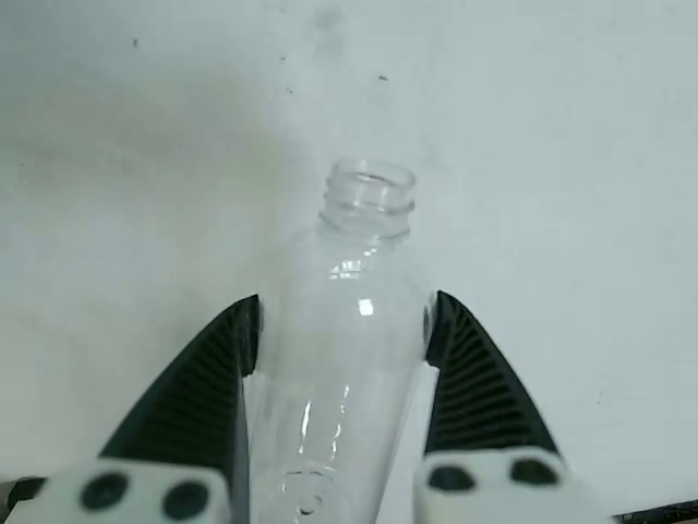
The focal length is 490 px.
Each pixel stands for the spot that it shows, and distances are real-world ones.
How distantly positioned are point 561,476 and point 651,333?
155 mm

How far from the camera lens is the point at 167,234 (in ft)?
0.573

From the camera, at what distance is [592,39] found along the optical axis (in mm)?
158

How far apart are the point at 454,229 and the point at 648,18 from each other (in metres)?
0.091

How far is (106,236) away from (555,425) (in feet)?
0.648

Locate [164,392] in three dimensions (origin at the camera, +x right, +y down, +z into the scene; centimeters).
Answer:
(-3.7, 2.5, 9.4)

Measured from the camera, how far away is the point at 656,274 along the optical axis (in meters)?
0.194

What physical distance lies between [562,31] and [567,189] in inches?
2.09

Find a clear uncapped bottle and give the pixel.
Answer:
(349, 317)

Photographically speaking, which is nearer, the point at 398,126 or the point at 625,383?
the point at 398,126

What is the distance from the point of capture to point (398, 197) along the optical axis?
17.4 cm

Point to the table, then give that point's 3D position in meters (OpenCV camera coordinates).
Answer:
[545, 109], at (0.063, -0.052, 0.167)

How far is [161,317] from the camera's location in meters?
0.185

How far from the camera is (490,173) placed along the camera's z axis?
0.174 m

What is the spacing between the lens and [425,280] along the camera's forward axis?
18.6cm

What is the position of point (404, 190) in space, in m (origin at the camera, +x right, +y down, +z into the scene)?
(0.016, -0.025, 0.174)

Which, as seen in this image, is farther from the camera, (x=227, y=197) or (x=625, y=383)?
(x=625, y=383)

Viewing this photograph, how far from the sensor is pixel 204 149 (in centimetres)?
16.5
